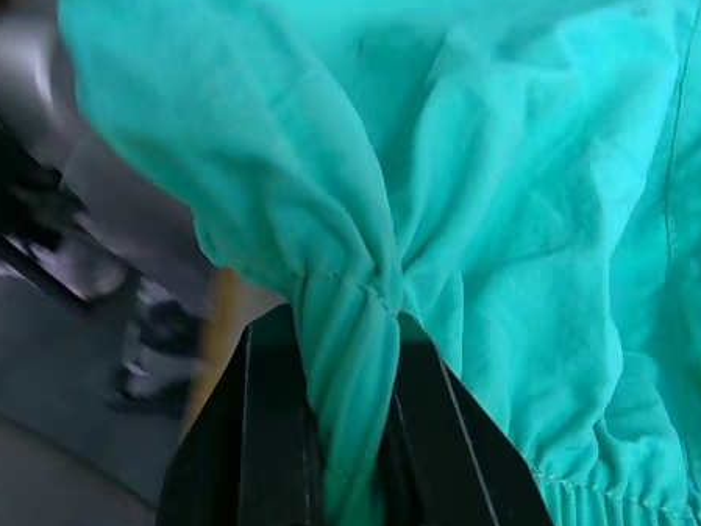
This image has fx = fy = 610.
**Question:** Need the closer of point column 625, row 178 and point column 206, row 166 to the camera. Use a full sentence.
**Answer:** For point column 625, row 178 versus point column 206, row 166, closer to the camera is point column 206, row 166.

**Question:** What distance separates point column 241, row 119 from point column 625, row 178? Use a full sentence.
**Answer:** A straight line from point column 241, row 119 to point column 625, row 178 would be 3.2 inches long.

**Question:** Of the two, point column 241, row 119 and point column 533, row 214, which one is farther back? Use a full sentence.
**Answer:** In this photo, of point column 241, row 119 and point column 533, row 214, the more distant one is point column 533, row 214.

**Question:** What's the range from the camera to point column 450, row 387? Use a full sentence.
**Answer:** In camera coordinates, point column 450, row 387 has a depth of 2.7 inches.

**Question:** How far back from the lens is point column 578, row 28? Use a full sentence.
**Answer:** The camera is separated from point column 578, row 28 by 5.2 inches.

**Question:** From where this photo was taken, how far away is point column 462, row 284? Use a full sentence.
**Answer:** Point column 462, row 284 sits 4.3 inches from the camera.

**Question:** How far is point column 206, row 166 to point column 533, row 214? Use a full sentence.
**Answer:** Taking depth into account, point column 206, row 166 and point column 533, row 214 are 2.6 inches apart.

